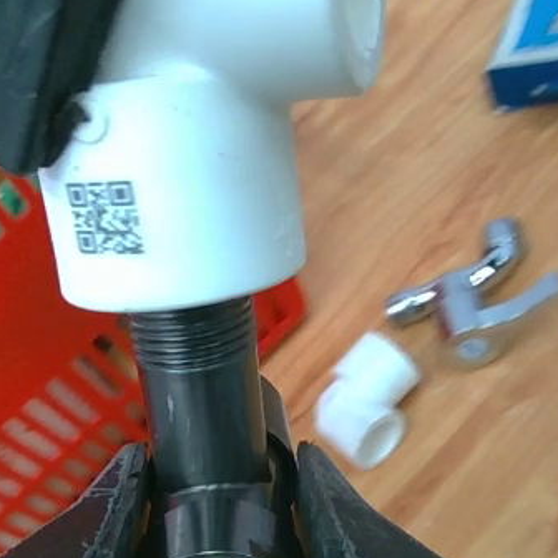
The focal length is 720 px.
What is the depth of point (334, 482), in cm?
12.0
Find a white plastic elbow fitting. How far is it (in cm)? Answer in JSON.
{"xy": [239, 40], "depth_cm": 8.5}
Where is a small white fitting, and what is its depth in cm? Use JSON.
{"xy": [361, 424], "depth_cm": 35.1}
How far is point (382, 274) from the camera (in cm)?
44.0
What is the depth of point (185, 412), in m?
0.110
